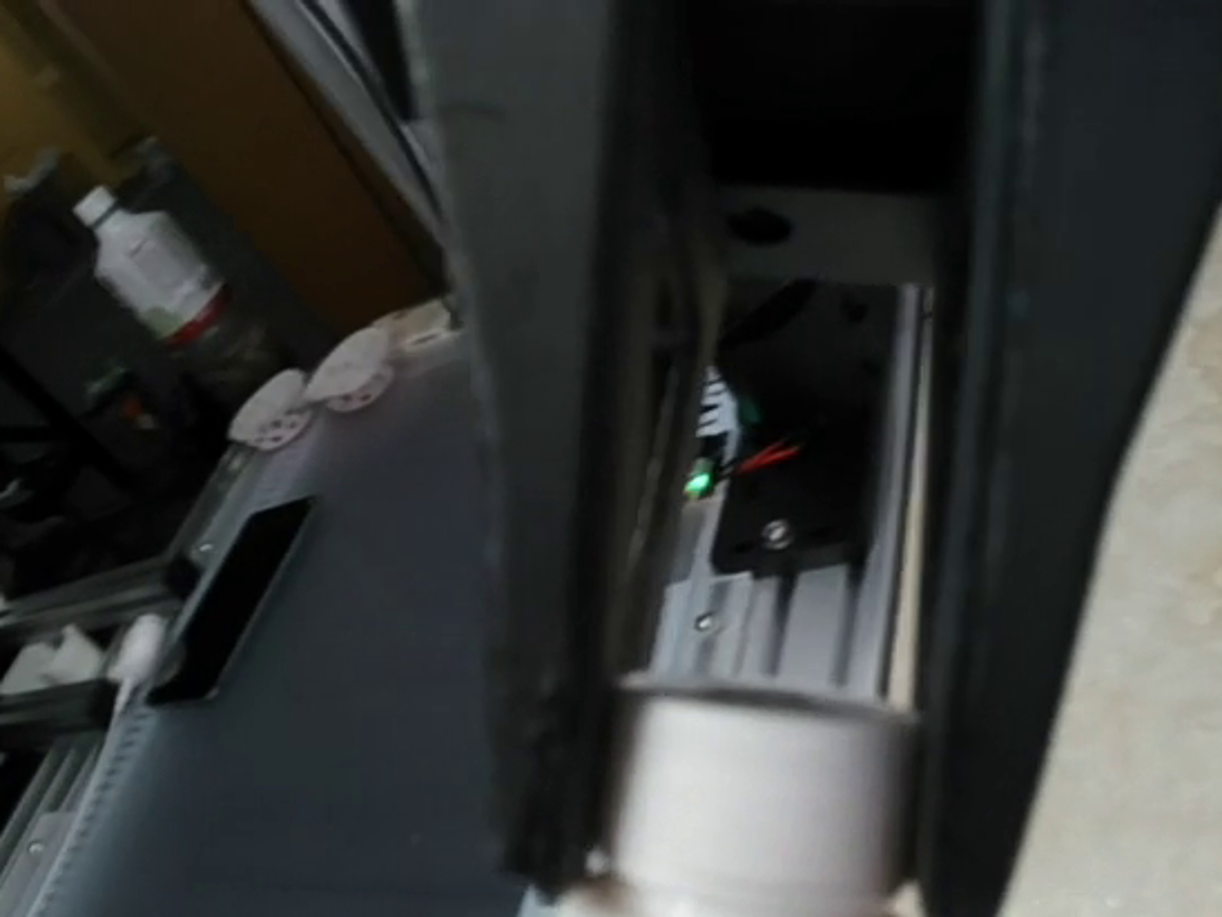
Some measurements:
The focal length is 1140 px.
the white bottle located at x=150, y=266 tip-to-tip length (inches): 5.4
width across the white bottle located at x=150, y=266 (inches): 2.9
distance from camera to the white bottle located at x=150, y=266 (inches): 33.5
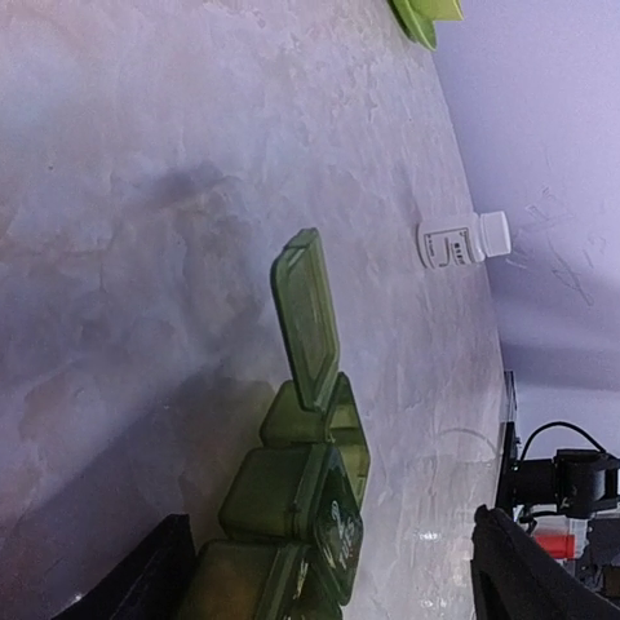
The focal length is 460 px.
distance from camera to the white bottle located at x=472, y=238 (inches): 11.0
